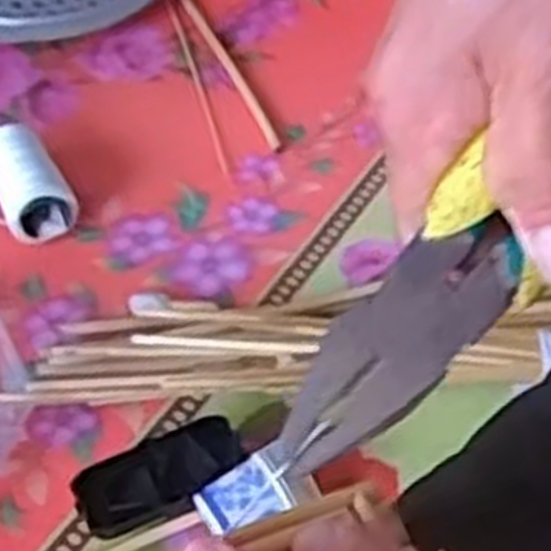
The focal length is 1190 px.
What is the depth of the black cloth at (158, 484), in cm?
76.6
